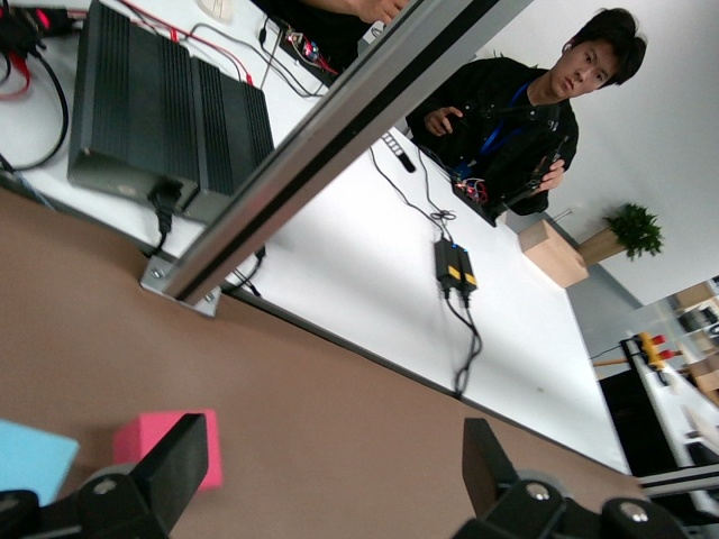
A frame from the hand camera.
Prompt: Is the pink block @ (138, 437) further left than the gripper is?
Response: yep

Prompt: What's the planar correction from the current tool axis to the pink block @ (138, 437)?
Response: left 6.2 inches / down 2.9 inches

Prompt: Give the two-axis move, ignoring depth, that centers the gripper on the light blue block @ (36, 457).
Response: left 7.7 inches / down 2.5 inches

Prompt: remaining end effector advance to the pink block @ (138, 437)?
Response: 6.0 inches

